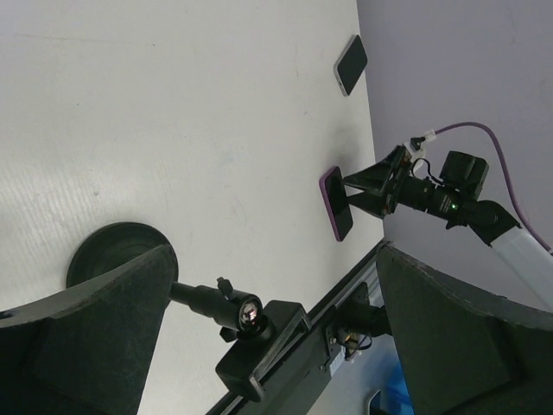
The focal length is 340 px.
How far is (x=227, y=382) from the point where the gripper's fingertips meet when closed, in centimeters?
12.9

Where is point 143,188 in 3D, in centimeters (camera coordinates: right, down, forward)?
(-14.4, -2.6, 36.0)

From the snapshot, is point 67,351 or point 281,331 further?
point 281,331

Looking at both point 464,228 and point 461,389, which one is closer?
point 461,389

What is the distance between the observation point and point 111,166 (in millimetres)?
333

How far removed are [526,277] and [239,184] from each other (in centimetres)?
46.9

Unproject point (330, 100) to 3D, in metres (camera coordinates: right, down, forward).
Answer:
(0.103, -0.222, 0.669)

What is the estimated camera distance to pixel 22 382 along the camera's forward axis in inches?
2.47

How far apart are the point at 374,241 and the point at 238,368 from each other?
2.228ft

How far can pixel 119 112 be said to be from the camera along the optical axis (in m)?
0.339

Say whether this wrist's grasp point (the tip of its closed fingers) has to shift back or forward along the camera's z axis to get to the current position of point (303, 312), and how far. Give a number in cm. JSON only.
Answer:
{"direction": "forward", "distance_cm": 10.8}

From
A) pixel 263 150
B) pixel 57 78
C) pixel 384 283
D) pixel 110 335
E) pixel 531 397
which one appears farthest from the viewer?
pixel 263 150

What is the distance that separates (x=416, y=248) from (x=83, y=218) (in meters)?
0.817

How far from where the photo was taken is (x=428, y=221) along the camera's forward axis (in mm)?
866

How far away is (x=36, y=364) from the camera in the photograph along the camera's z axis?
65mm

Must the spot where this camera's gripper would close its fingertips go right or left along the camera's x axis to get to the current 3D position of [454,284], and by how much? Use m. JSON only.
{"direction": "right", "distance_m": 0.052}

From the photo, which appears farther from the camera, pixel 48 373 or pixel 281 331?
pixel 281 331

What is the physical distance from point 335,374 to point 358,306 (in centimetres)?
14.8

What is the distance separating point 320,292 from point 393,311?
1.754ft

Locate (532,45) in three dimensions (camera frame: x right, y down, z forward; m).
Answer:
(0.488, -0.321, 0.644)

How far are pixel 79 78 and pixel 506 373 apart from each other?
1.205ft

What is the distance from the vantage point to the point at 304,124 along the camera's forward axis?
0.599 meters

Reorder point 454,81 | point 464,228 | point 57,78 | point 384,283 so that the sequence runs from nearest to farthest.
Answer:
point 384,283 < point 57,78 < point 454,81 < point 464,228

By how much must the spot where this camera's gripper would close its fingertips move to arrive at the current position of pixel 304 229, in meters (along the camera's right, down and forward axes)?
(0.048, 0.012, 0.454)

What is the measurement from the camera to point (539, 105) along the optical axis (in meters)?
0.664

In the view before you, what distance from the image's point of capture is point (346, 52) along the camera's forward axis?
0.705 metres

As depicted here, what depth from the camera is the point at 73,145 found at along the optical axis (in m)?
0.305
